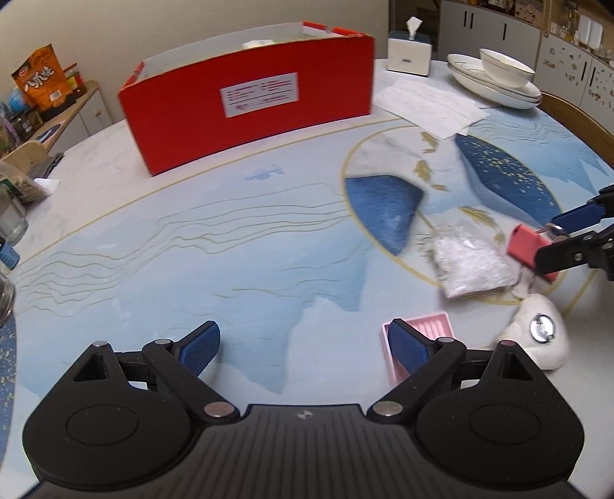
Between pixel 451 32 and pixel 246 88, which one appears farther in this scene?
pixel 451 32

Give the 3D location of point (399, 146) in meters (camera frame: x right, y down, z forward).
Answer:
(0.104, -0.117, 0.282)

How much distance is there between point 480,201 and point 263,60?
247 millimetres

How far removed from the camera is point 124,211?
0.831 feet

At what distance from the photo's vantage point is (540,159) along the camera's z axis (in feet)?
0.892

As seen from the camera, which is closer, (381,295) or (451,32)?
(381,295)

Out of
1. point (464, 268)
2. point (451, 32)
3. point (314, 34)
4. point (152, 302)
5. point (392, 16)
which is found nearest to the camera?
point (464, 268)

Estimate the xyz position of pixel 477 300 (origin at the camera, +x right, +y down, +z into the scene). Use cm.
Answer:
(11.8, 3.0, 16.7)

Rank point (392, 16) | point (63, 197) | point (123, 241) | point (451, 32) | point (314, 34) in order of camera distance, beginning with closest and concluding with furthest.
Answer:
point (123, 241), point (63, 197), point (314, 34), point (451, 32), point (392, 16)

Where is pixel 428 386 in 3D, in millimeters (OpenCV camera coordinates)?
(34, 35, 66)

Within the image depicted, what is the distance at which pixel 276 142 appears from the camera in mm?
299

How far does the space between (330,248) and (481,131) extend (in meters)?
0.296

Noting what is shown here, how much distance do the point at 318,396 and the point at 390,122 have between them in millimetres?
316

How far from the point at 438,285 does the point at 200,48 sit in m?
0.461

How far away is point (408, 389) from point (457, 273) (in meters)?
0.118

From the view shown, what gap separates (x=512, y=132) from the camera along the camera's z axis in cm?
31.4

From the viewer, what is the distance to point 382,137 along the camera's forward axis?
0.295 m

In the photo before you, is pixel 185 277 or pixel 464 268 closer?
pixel 464 268

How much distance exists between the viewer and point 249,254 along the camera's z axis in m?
0.206

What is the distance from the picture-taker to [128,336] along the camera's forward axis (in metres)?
0.169

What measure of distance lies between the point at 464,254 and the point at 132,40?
3.902 ft

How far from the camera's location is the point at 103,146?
14.63 inches

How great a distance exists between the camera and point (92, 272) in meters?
0.207
